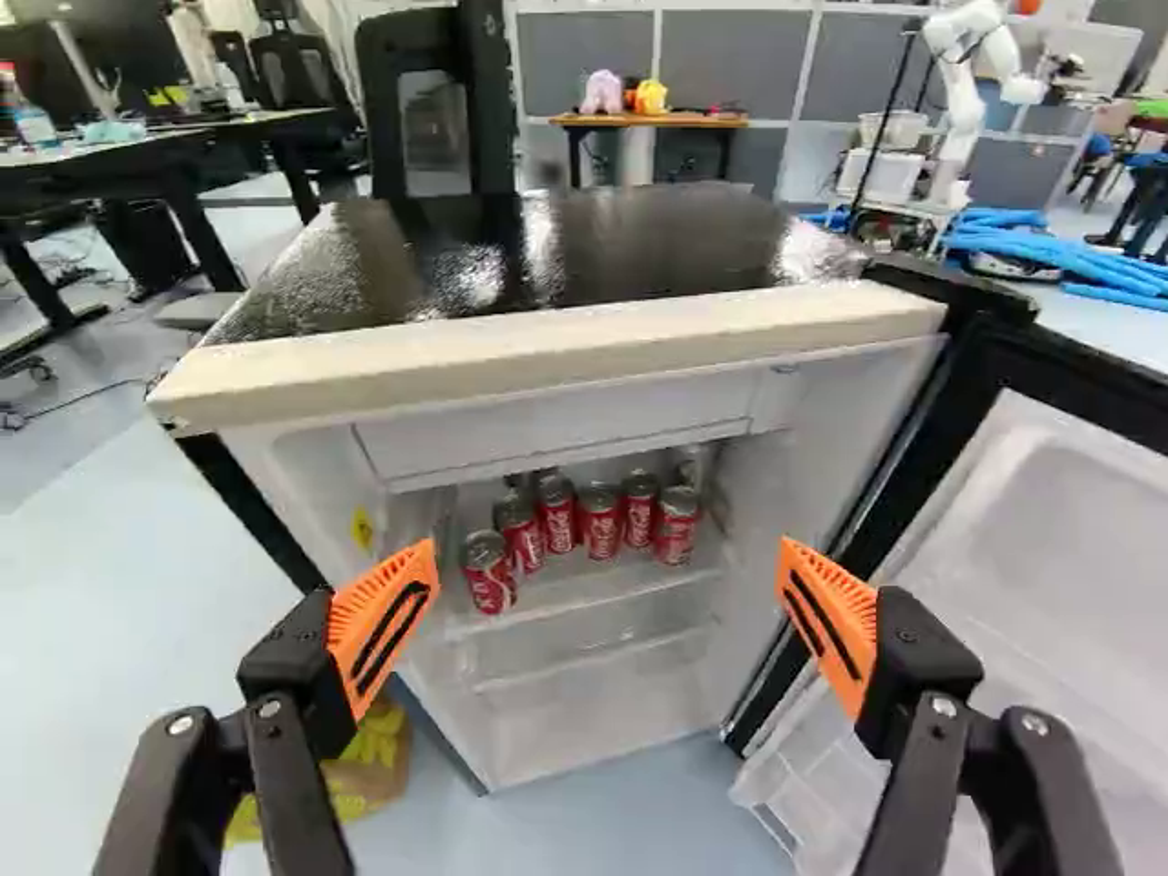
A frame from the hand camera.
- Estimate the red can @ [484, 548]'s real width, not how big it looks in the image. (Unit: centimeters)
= 4.7
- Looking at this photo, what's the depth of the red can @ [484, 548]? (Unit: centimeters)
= 49.4
